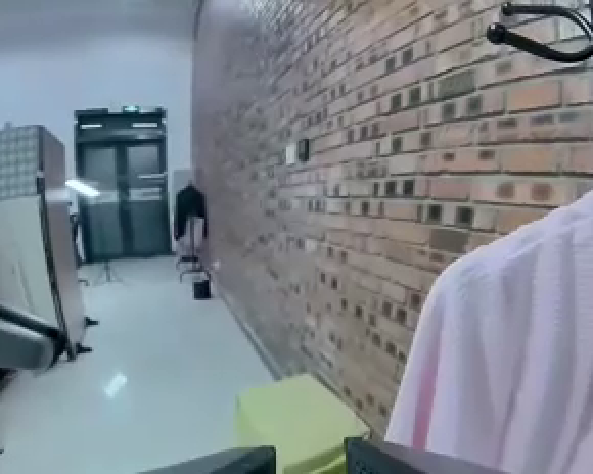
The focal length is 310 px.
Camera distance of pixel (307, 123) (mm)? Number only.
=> 1569
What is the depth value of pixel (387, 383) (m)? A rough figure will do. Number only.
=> 1.05
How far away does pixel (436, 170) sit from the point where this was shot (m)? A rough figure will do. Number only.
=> 0.84
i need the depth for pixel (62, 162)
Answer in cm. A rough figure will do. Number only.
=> 257
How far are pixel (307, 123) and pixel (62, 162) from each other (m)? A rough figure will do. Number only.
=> 2.50
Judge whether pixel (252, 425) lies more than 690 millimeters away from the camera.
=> Yes
